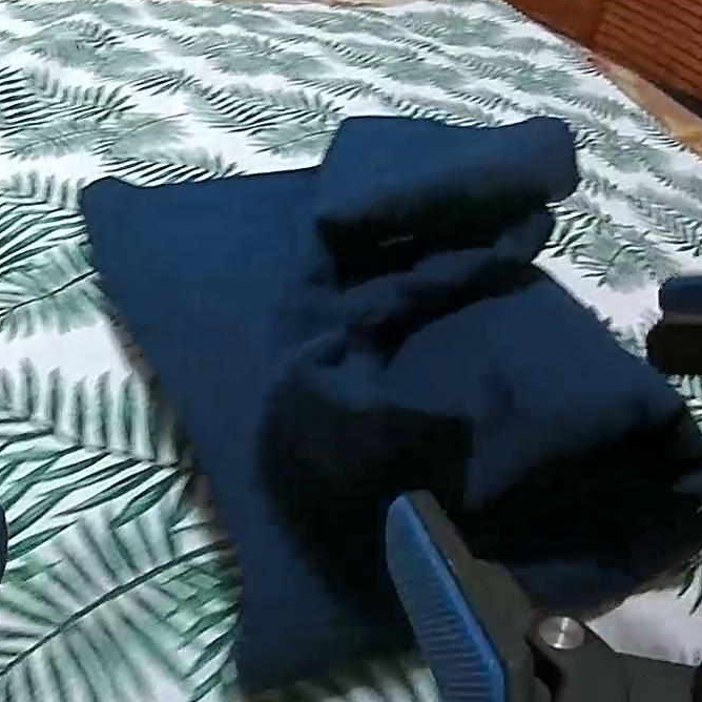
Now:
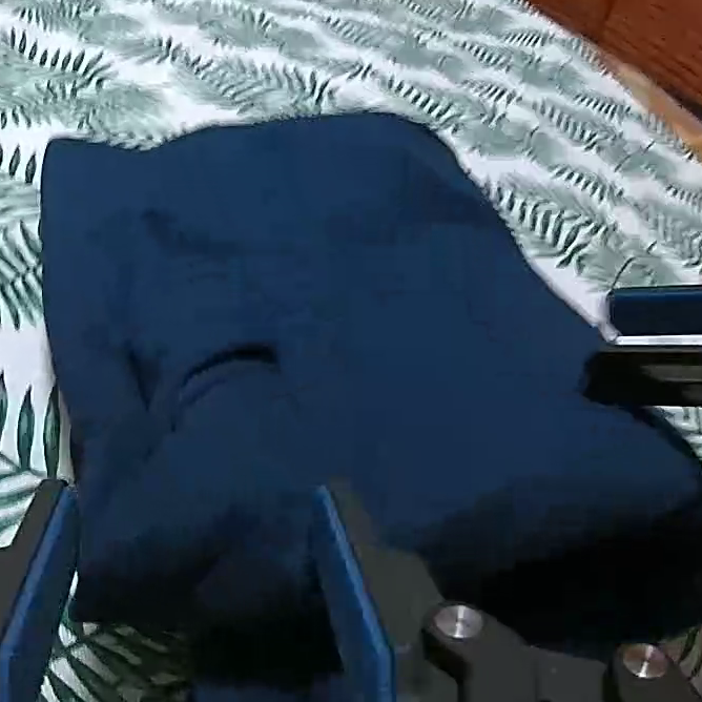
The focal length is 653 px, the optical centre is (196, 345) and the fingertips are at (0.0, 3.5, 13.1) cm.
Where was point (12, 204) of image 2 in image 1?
[50, 226]
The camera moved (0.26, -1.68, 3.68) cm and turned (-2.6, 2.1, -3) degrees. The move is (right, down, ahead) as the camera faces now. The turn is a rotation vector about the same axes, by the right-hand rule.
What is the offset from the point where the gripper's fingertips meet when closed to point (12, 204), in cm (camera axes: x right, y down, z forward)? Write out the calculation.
In image 1: (50, 226)
Lens distortion: too large to triangulate
Depth ≈ 33.8 cm
Right of the camera ≈ -10.0 cm
Down from the camera ≈ -7.6 cm
Offset = (right, down, depth) - fingertips = (-10.0, -7.6, 33.8) - (0.0, 3.5, 13.1) = (-10.0, -11.1, 20.7) cm
Between the fingers? no
